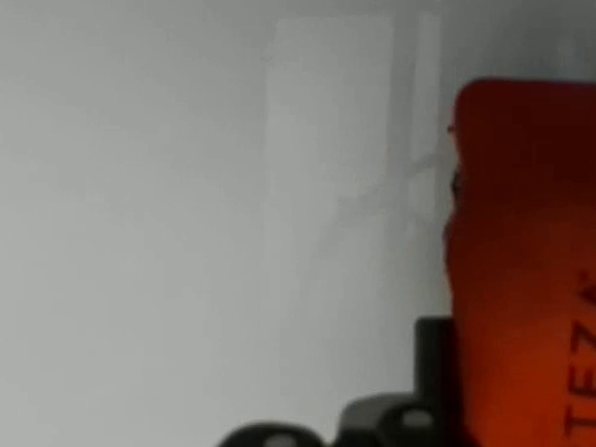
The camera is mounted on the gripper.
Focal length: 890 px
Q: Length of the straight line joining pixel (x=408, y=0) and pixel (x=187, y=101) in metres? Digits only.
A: 0.052
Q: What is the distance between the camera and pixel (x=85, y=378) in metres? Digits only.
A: 0.215
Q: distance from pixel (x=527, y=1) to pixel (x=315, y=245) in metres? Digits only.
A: 0.067
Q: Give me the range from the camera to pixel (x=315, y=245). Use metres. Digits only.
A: 0.193
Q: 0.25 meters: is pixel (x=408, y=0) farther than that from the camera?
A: No.
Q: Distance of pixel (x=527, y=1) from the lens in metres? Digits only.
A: 0.173
